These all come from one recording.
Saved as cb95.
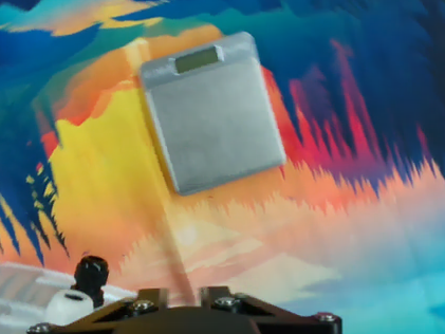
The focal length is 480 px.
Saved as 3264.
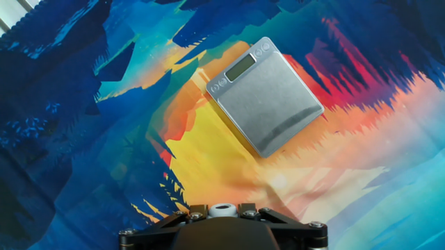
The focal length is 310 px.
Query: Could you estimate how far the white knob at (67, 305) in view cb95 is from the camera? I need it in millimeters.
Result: Somewhere near 276 millimeters.
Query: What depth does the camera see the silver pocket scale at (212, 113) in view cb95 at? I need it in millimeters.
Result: Maybe 443 millimeters.
